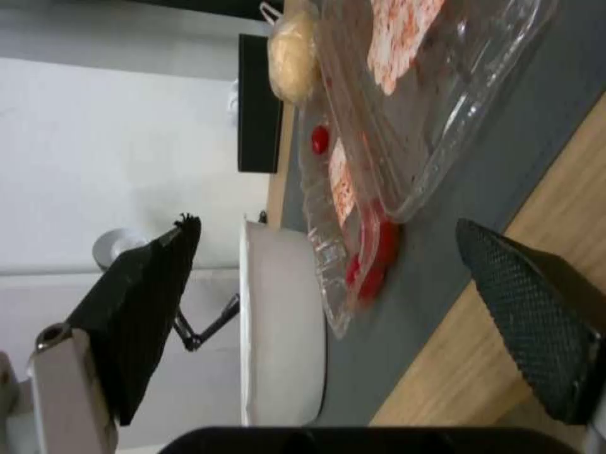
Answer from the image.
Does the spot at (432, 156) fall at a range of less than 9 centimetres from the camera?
Nope.
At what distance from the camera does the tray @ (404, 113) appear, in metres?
0.202
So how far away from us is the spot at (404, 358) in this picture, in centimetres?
21.1
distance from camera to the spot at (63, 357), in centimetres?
6.6
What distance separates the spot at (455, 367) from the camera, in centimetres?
16.7
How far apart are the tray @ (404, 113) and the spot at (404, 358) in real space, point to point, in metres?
0.125
